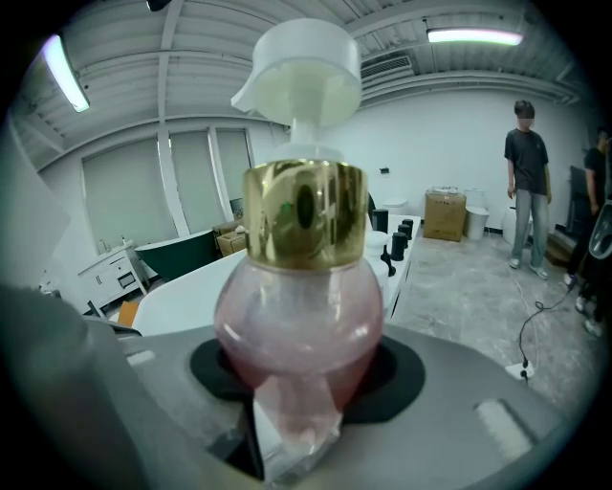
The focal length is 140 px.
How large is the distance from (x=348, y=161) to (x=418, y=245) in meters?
2.43

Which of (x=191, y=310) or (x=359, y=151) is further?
(x=359, y=151)

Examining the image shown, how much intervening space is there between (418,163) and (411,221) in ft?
8.80

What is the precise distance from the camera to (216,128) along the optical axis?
7.409ft

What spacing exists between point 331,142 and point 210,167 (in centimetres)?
282.0

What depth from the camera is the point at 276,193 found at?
0.178 feet

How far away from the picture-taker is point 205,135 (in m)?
2.19

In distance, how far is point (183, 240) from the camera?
5.815ft

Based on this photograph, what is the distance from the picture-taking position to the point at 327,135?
121.22 inches

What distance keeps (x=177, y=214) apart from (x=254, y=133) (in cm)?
245.8

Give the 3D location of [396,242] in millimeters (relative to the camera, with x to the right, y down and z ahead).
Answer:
(281, -7, 413)

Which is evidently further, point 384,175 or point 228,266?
point 384,175

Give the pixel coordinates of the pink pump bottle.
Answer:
[299, 317]

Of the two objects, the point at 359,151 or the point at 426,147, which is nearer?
the point at 426,147

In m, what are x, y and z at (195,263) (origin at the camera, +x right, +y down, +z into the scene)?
(-1.761, 0.298, 1.944)

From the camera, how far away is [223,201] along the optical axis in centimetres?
266.3

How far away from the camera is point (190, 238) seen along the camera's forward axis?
1.84 m

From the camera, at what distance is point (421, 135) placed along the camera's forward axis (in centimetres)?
183.1
